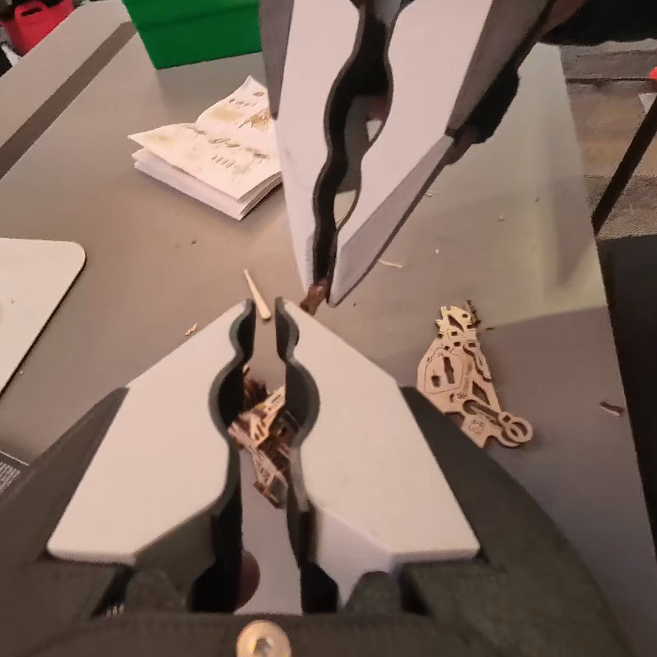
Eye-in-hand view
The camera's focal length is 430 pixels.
- Is it the cut-out wooden scrap at (466, 380) or the booklet at (214, 162) that's closer to the camera?
- The cut-out wooden scrap.
- Would you say the model at (264, 431) is behind the spot at pixel (302, 460), depth-wise, from the camera's view? Write 1 for yes and 0 for no.
- 1
- whether the spot at pixel (202, 43) is farther from the viewer than the spot at pixel (338, 423)
Write 1 for yes and 0 for no.
- 1
- How much farther into the scene does the spot at pixel (120, 195) lie than the spot at pixel (190, 267) (metres)?
- 0.068 metres.
- From the camera, how far is the spot at pixel (24, 194) (metres)?
- 0.429 metres.
- The cut-out wooden scrap at (466, 380) from the model at (264, 431), distance (metres)?
- 0.121 metres.
- What is the distance between the camera and the spot at pixel (483, 622) (metres)?
- 0.057 metres.
